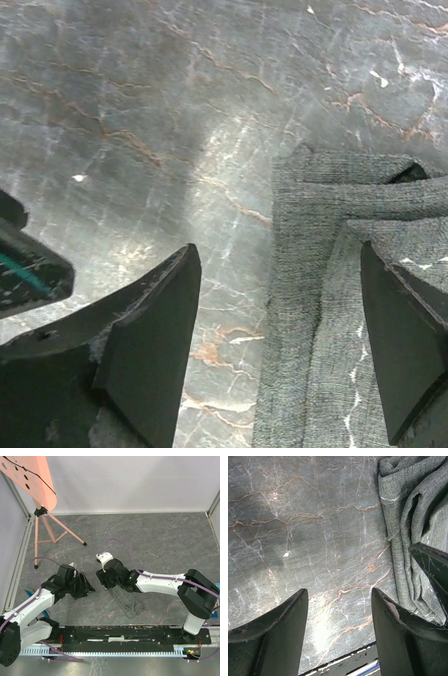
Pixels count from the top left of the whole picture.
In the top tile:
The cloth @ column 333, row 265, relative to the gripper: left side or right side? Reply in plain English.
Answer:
Aligning the TCP with the cloth @ column 333, row 265 requires a shift to the right.
